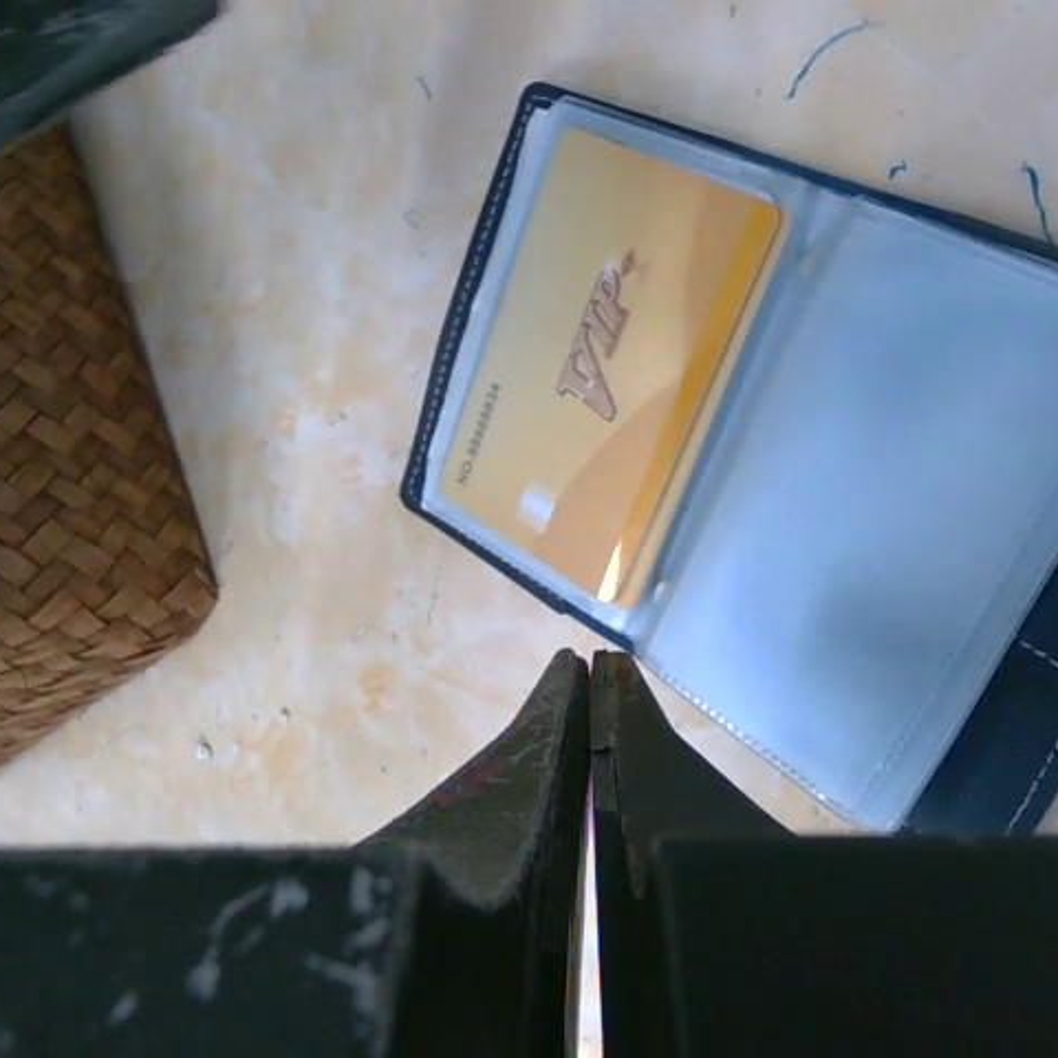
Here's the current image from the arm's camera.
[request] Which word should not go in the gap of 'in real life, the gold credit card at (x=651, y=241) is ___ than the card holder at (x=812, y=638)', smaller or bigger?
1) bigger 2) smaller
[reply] 1
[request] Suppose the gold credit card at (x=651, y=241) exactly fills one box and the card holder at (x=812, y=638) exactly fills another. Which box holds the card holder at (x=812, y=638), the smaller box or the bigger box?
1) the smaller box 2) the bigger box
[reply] 2
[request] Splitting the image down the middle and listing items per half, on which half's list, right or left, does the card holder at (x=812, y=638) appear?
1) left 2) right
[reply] 2
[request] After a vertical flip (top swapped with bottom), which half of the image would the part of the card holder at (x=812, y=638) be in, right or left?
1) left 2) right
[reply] 2
